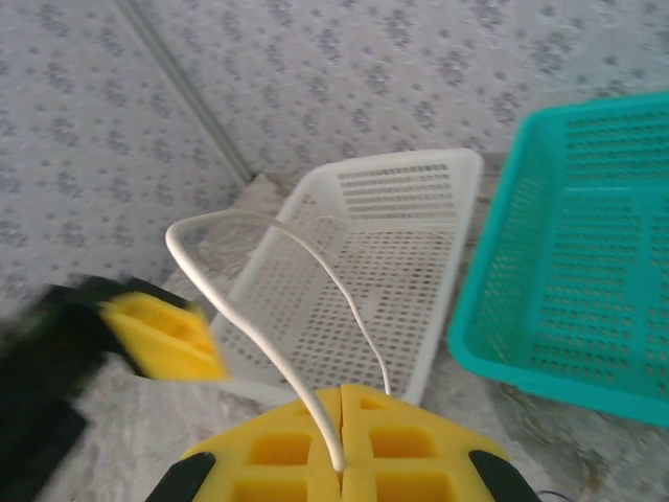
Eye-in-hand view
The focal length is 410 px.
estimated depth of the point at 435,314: 35.8 cm
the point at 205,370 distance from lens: 20.0 cm
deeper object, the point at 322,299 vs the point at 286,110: the point at 286,110
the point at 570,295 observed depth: 42.5 cm
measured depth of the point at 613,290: 40.9 cm
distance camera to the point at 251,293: 50.8 cm
